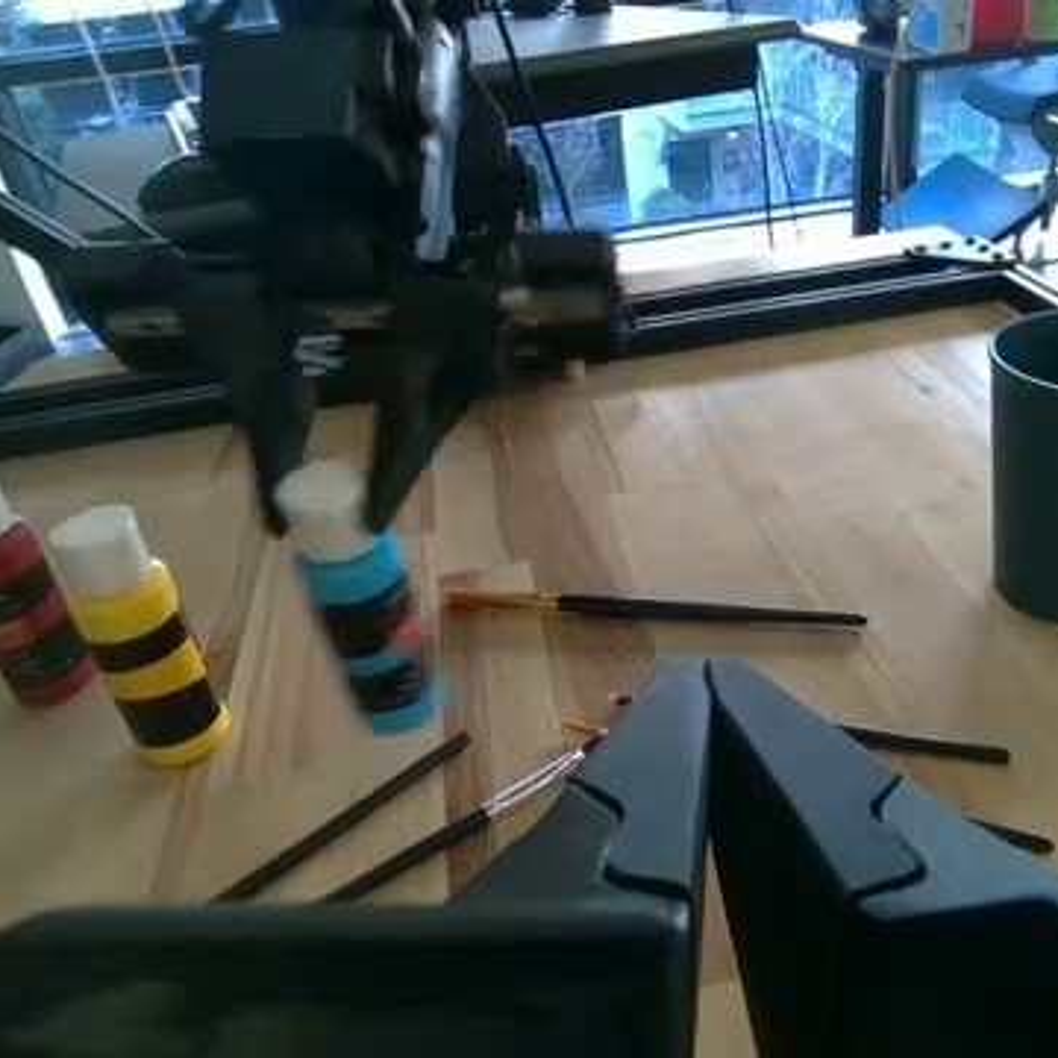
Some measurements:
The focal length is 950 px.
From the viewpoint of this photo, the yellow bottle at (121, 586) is 31.9 cm away.
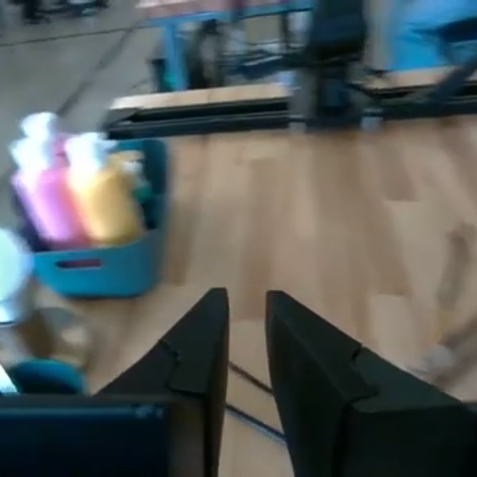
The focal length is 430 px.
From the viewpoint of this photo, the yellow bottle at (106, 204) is 37.7 cm away.
